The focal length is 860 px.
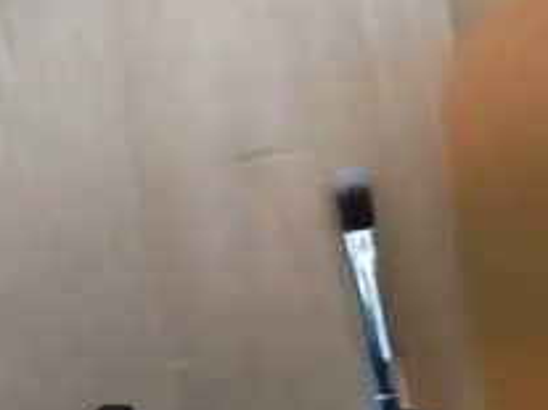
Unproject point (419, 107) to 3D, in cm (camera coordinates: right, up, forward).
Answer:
(1.7, 1.1, 10.7)

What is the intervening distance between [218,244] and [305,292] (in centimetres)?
1.2

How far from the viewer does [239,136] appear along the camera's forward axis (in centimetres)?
10.3

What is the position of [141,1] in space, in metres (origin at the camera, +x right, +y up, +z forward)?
(-0.015, 0.023, 0.101)

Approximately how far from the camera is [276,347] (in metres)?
0.103

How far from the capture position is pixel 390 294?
0.106 metres

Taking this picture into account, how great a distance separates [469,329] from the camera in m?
0.108

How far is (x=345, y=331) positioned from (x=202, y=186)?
0.081 ft

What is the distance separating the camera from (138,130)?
0.100 metres

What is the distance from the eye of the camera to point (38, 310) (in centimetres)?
9.7

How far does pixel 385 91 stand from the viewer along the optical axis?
106mm

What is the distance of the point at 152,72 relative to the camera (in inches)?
3.96

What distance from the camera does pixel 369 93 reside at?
0.106m

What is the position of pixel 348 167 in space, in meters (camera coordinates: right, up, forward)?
(0.009, 0.004, 0.105)

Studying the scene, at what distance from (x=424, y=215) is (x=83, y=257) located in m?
0.041

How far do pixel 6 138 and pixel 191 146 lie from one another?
0.070ft

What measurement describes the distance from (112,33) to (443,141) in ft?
0.136
